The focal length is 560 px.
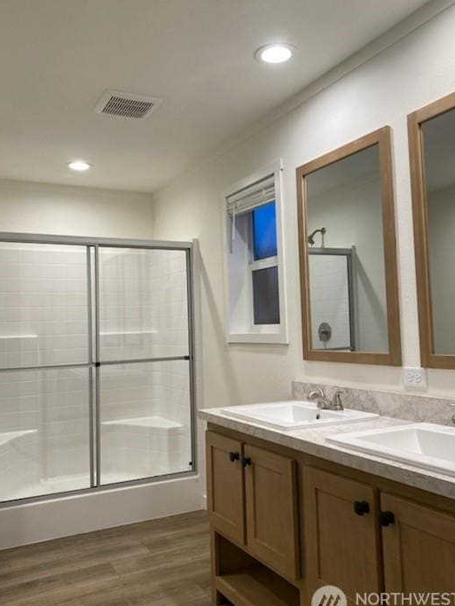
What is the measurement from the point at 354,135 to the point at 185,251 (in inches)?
75.2

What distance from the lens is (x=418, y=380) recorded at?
91.1 inches

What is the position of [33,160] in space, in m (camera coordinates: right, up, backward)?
(-1.41, 1.04, -4.07)

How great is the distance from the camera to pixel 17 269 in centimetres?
375

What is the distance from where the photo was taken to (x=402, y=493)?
1.64 metres

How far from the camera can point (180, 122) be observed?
11.2ft

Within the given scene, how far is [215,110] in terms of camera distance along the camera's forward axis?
3257 mm

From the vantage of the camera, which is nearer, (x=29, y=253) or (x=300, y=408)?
(x=300, y=408)

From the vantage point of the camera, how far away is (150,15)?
2.26 m

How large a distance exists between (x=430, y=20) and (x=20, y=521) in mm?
3539

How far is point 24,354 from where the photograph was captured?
3754 mm

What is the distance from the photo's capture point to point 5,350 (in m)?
3.68

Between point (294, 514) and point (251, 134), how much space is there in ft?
7.62

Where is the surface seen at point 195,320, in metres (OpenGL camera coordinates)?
(-0.24, -0.13, -4.28)

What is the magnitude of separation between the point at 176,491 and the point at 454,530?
114 inches

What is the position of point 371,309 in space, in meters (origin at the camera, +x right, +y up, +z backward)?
(0.65, -0.03, -2.58)

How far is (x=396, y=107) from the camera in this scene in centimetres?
243

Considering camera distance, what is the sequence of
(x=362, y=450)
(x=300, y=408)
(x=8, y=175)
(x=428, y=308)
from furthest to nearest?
(x=8, y=175) → (x=300, y=408) → (x=428, y=308) → (x=362, y=450)

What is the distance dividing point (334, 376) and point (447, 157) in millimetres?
1168

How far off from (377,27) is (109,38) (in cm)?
116

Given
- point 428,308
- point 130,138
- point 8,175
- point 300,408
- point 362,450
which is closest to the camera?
point 362,450

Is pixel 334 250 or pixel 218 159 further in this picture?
pixel 218 159

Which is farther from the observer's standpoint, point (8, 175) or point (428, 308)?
point (8, 175)
